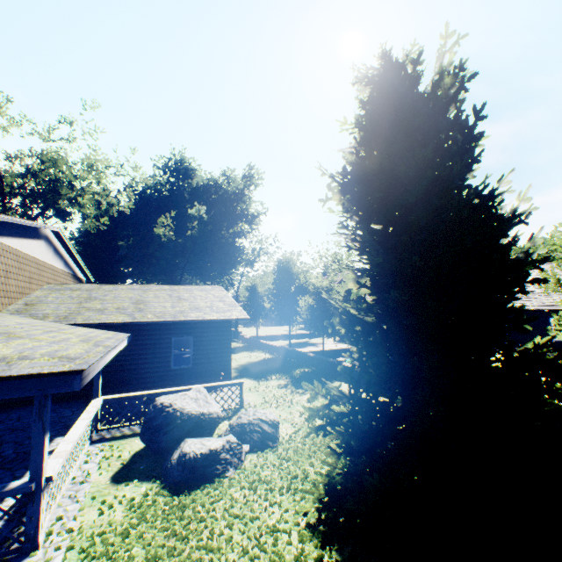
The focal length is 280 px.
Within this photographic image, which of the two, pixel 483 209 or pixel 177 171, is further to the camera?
pixel 177 171

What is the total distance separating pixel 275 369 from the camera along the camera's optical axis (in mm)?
17906

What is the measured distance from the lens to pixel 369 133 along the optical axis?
588 cm

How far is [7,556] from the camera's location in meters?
4.53

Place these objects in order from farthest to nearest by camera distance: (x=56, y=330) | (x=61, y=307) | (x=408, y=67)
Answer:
(x=61, y=307), (x=56, y=330), (x=408, y=67)

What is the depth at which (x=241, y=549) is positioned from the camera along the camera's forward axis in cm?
457

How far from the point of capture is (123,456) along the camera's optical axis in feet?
25.1

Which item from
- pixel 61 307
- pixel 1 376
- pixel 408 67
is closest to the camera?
pixel 1 376

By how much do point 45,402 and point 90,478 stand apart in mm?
3129

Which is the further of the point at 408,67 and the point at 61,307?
the point at 61,307

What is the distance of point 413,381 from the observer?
5043 mm

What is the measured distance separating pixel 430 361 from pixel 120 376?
13.4 meters

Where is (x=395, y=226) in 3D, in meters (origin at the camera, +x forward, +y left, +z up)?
(6.01, -2.45, 1.16)

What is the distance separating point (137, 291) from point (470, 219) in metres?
17.9

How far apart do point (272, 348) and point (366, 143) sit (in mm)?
21523

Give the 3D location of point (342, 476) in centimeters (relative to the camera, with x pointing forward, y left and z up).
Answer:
(444, -98, -309)

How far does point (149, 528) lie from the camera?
16.6ft

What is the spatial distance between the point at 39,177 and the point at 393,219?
121 feet

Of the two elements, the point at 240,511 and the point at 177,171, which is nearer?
the point at 240,511

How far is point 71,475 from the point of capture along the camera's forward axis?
660 cm

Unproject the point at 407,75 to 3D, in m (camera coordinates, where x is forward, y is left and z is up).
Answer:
(5.82, -2.61, 4.25)

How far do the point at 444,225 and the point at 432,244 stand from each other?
0.36m

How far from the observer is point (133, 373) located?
13.7 m
